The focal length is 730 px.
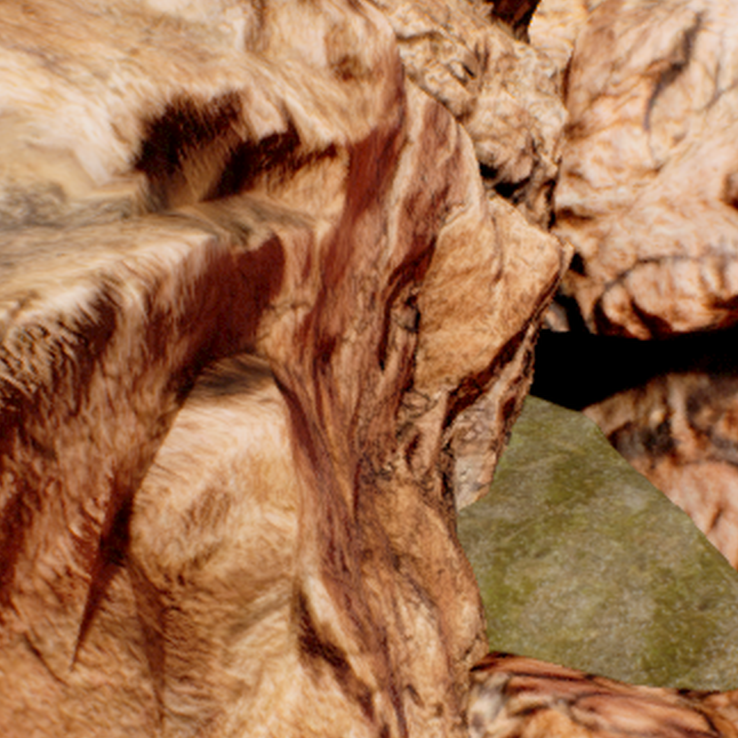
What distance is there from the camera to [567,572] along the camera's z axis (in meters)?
13.2

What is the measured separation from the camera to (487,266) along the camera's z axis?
11.9 meters

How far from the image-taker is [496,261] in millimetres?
12101

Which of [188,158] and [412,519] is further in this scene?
[412,519]

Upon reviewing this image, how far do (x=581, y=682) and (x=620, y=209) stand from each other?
880cm

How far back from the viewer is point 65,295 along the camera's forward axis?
3479 mm

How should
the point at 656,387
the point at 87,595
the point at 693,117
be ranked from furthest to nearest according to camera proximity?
the point at 656,387 > the point at 693,117 > the point at 87,595

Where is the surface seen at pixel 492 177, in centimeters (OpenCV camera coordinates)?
(228, -331, 1353)

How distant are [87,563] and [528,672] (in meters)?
8.95

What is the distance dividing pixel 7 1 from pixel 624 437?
14.2 metres

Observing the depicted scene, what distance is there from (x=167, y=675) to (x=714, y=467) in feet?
41.2

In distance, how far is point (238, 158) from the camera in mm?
6226

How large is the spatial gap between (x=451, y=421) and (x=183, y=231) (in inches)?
401

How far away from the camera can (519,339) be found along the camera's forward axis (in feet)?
46.6

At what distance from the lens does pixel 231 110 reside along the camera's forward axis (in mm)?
6209

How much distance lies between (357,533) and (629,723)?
5.21m

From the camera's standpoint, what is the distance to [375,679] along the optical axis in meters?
5.96

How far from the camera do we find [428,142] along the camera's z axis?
9843 millimetres

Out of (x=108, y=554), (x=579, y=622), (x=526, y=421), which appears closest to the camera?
(x=108, y=554)

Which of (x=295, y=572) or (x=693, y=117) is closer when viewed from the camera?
(x=295, y=572)

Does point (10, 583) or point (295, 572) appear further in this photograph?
point (295, 572)

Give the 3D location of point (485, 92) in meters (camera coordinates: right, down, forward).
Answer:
(2.05, -4.52, 13.01)

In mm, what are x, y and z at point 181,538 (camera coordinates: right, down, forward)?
(-1090, 1027, 4360)
